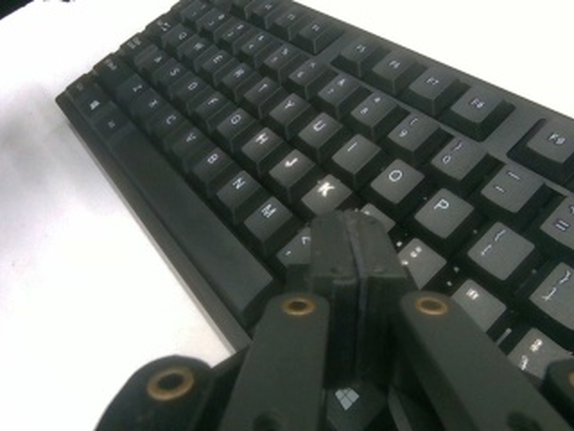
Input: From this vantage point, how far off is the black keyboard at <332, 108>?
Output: 15.2 cm.
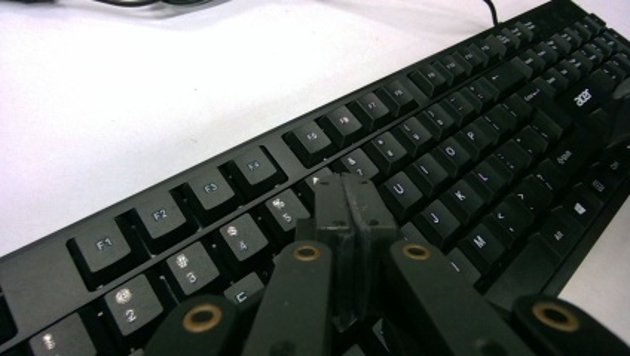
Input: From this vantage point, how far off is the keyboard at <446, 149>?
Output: 15.4 cm.
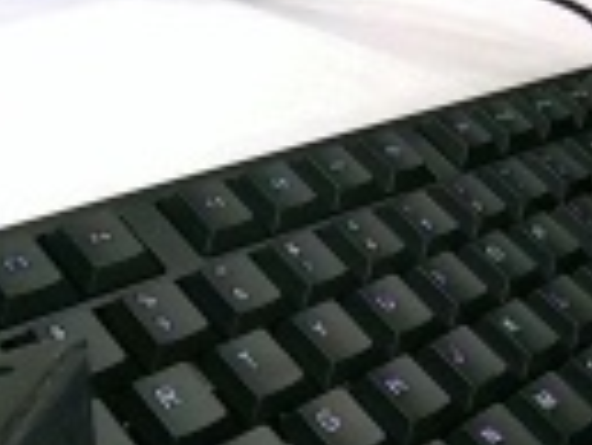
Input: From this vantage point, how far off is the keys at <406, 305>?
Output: 21.4 cm.
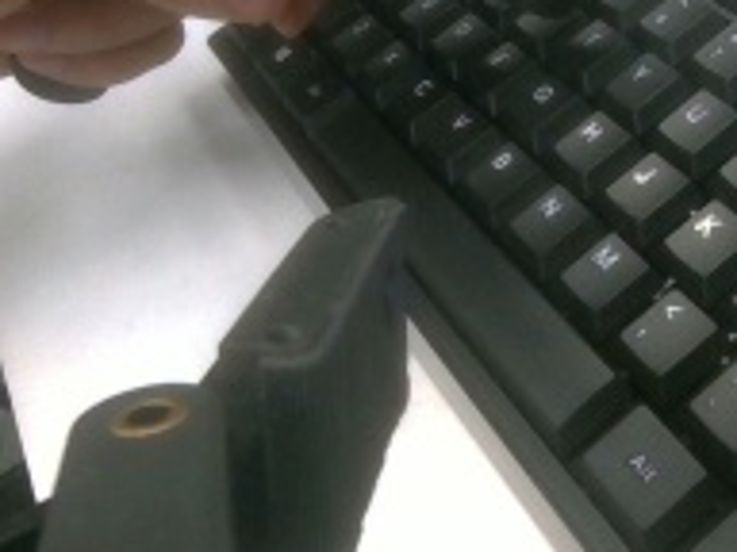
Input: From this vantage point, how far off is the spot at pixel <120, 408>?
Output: 7.5 cm.
